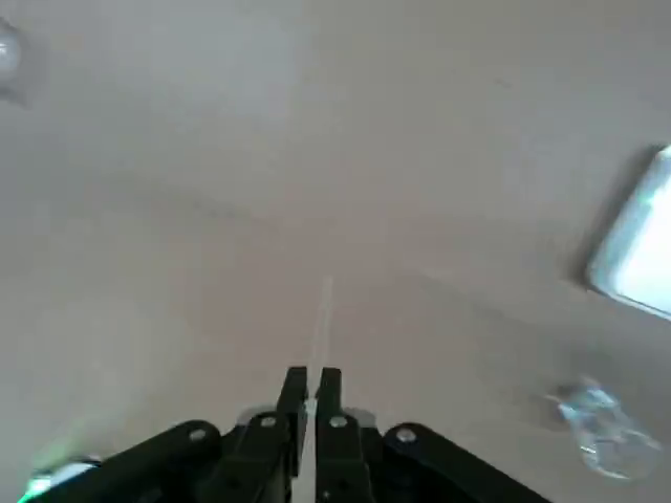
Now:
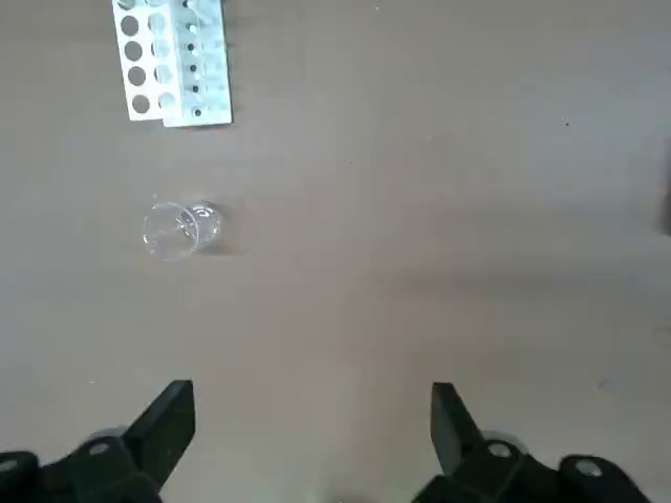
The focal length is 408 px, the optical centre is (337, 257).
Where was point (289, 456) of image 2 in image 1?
[56, 386]
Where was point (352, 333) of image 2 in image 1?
[158, 267]
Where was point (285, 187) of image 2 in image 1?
[114, 37]
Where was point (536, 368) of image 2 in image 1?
[369, 388]
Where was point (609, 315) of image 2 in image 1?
[478, 358]
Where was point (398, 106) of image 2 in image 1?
out of view
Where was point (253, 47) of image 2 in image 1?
out of view
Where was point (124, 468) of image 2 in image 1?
on the gripper
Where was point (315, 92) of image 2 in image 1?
out of view
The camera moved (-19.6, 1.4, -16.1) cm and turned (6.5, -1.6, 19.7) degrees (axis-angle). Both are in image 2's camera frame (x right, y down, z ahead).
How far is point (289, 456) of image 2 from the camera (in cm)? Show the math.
In image 1: (56, 386)
Lens distortion: small
Corrected for the turn = (56, 386) rotated by (-6.5, 1.6, -19.7) degrees = (127, 526)
Parallax in x = 127 − 289 = -162 px
Pixels from centre = 127 − 337 = -210 px
Depth = (focal length × move right − pixels from centre × move ahead) ÷ parallax = (408 × (-19.6) − (-210) × (-16.1)) ÷ (-162) = (-7996.8 − 3381) ÷ (-162) = -11377.8 ÷ (-162) = 70.2 cm
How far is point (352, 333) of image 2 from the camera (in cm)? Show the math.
In image 1: (158, 267)
Lens distortion: small
Corrected for the turn = (158, 267) rotated by (-6.5, 1.6, -19.7) degrees = (190, 371)
Parallax in x = 190 − 352 = -162 px
Pixels from centre = 190 − 337 = -147 px
Depth = (focal length × move right − pixels from centre × move ahead) ÷ parallax = (408 × (-19.6) − (-147) × (-16.1)) ÷ (-162) = (-7996.8 − 2366.7) ÷ (-162) = -10363.5 ÷ (-162) = 64.0 cm
